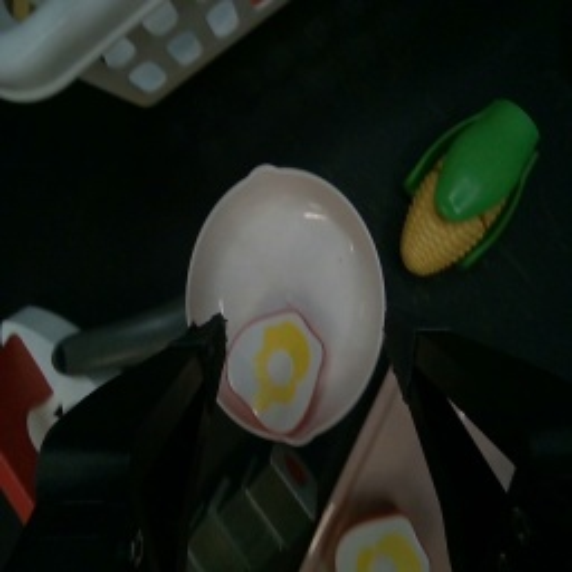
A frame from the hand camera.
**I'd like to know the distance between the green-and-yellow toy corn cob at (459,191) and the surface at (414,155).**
0.048 metres

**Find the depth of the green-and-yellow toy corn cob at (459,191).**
0.178 metres

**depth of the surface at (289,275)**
0.224 metres

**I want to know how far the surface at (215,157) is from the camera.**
0.242 metres

